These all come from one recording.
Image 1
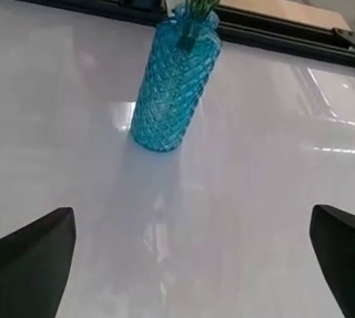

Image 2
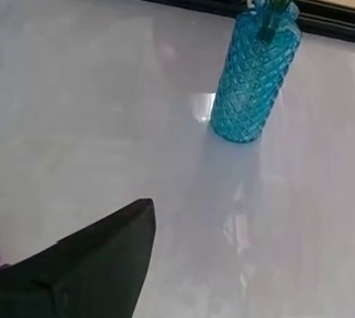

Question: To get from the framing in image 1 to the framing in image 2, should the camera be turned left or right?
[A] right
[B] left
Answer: [B]

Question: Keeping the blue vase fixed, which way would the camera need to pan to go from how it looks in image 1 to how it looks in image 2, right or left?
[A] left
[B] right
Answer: [A]

